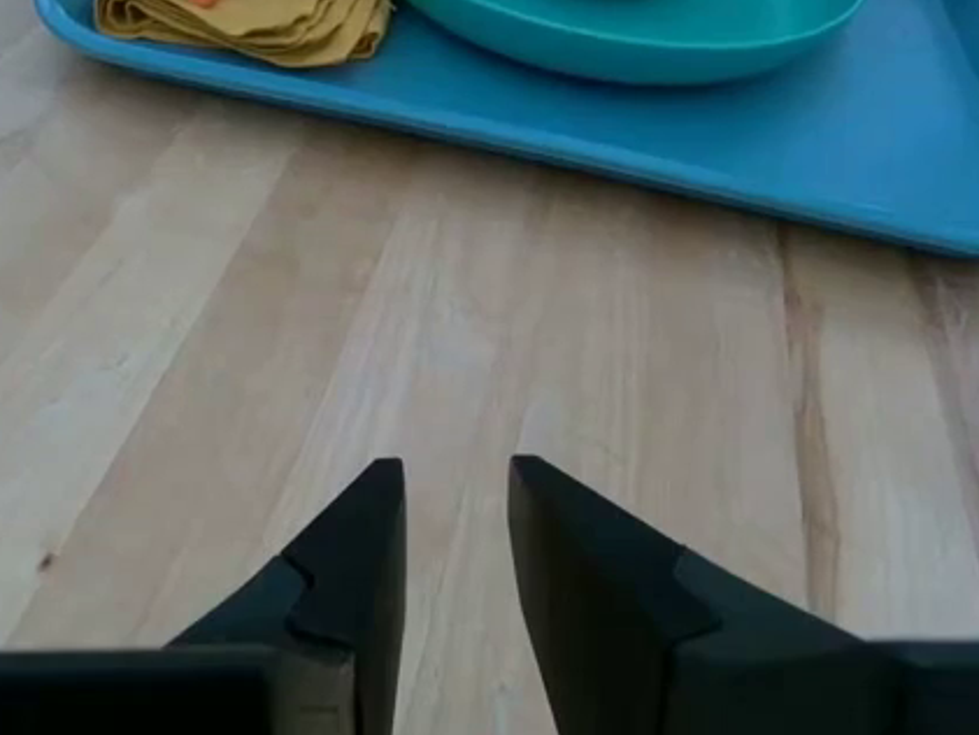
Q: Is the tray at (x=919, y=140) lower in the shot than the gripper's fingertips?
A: no
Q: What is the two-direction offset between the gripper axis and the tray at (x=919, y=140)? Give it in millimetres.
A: 226 millimetres to the right, then 30 millimetres up
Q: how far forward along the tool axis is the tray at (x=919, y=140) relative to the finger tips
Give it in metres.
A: 0.244 metres
